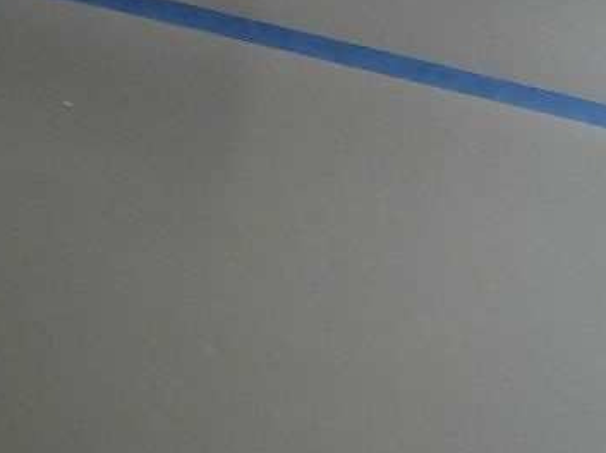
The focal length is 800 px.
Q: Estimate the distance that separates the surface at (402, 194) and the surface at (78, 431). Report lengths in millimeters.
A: 169
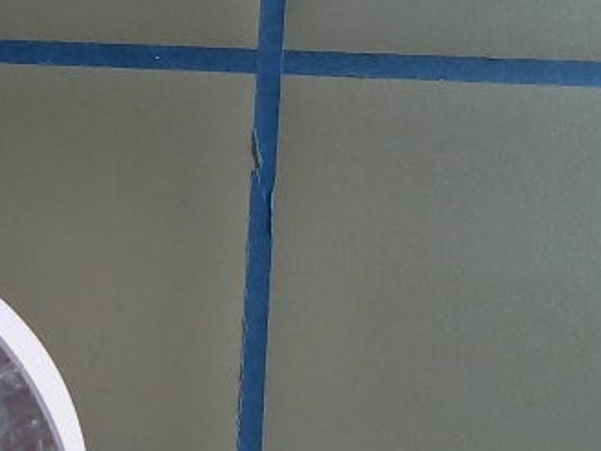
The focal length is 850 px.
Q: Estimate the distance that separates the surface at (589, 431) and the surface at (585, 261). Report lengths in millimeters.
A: 69
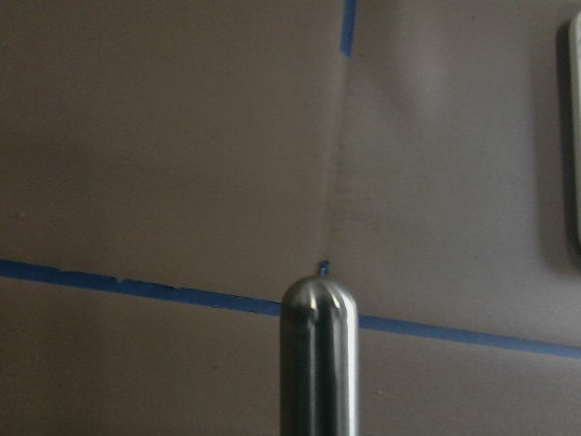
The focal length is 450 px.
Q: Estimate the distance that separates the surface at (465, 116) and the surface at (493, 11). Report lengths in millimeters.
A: 121
